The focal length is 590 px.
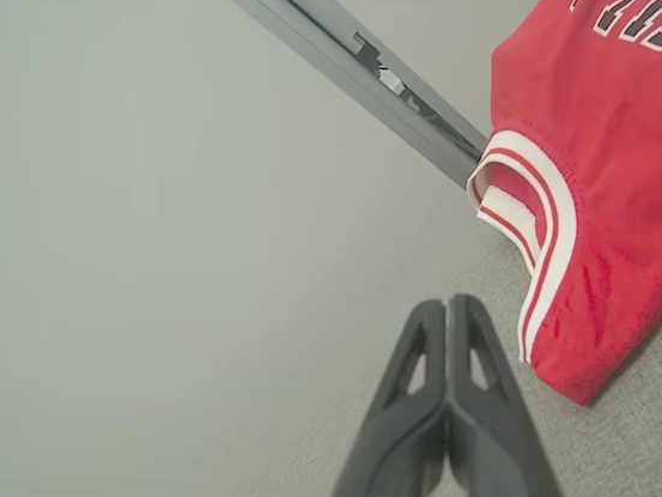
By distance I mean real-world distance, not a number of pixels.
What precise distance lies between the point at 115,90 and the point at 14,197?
0.202 meters

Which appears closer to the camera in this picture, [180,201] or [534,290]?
[534,290]

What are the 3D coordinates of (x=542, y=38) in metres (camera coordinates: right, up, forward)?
(0.103, 0.102, 0.270)

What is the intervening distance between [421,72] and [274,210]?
25.7cm

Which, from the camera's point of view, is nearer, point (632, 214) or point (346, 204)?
point (632, 214)

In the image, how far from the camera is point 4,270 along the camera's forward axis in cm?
86.1

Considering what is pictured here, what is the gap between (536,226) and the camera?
0.280 m

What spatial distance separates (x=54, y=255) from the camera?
33.17 inches

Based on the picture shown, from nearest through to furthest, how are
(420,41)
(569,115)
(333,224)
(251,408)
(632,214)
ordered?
1. (632,214)
2. (569,115)
3. (420,41)
4. (333,224)
5. (251,408)

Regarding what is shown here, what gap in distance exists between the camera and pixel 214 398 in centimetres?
95.7

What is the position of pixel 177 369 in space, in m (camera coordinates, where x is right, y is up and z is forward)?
(-0.219, -0.177, 0.930)

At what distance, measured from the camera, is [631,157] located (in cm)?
22.0

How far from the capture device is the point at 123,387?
3.143 feet

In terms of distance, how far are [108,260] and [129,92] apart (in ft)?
0.779

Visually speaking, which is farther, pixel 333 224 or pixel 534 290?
pixel 333 224

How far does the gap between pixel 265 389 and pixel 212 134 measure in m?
0.405

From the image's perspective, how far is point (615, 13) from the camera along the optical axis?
0.238 meters

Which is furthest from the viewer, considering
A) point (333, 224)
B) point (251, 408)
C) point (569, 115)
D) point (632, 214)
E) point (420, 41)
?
point (251, 408)

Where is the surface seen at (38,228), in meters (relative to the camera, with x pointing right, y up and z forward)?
(-0.365, 0.027, 0.822)

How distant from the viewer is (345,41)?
66.4 centimetres

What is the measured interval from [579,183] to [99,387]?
2.871 feet

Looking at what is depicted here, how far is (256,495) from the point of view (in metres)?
0.495

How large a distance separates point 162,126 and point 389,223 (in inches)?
11.69
